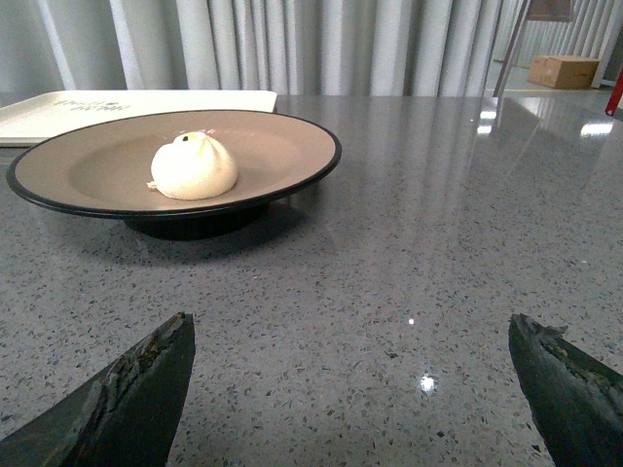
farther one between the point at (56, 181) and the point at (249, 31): the point at (249, 31)
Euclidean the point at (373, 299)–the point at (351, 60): 589 millimetres
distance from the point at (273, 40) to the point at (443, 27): 287 millimetres
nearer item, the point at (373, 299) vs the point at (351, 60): the point at (373, 299)
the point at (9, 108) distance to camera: 530 millimetres
